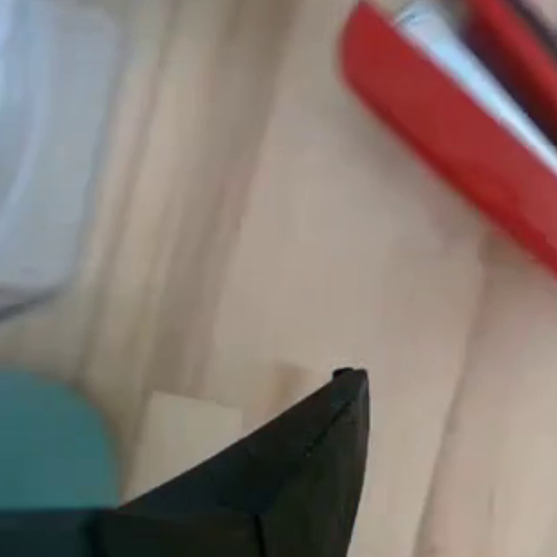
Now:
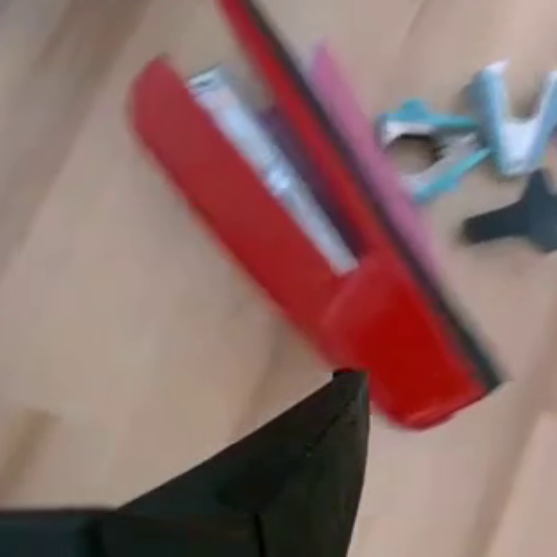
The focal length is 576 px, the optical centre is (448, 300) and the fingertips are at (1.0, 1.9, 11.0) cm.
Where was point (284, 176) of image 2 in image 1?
[499, 98]
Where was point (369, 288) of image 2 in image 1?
out of view
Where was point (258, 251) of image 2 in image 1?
[485, 180]
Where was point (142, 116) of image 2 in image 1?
[351, 61]
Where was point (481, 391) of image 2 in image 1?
out of view
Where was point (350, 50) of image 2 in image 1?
out of view
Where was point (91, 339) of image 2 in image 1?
[320, 292]
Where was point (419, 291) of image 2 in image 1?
out of view
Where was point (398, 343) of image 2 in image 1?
out of view
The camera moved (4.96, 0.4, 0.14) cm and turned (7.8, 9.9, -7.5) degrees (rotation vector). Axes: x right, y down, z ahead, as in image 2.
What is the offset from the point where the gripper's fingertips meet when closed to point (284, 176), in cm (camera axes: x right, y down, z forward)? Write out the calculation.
Match in image 1: (499, 98)
Lens distortion: small
Without the rotation = (499, 98) rotated by (-7.8, -9.9, 7.5) degrees = (419, 185)
Shift in x = 419 − 284 = 135 px
Pixels from centre = 419 − 448 = -29 px
Depth = (focal length × move right − pixels from centre × move ahead) / shift = (576 × 4.96 − (-29) × 0.14) / 135 = (2856.96 − (-4.06)) / 135 = 2861.02 / 135 = 21.2 cm
Right of the camera = (x − centre x) × depth / focal length = (284 − 448) × 21.2 / 576 = -6.0 cm
Down from the camera = (y − centre y) × depth / focal length = (176 − 300) × 21.2 / 576 = -4.6 cm
From the fingertips = (right, down, depth) − fingertips = (-6.0, -4.6, 21.2) − (1.0, 1.9, 11.0) = (-7.0, -6.5, 10.2) cm
Would closing now pinch that exact spot? no
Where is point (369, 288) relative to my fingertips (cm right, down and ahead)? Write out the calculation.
Match in image 1: out of view, so can't triangulate
Depth by eye ≈ 19.5 cm
Right of the camera = (x − centre x) × depth / focal length = (369 − 448) × 19.5 / 576 = -2.7 cm
Down from the camera = (y − centre y) × depth / focal length = (288 − 300) × 19.5 / 576 = -0.4 cm
From the fingertips = (right, down, depth) − fingertips = (-2.7, -0.4, 19.5) − (1.0, 1.9, 11.0) = (-3.7, -2.3, 8.5) cm
Would closing now pinch that exact spot? no
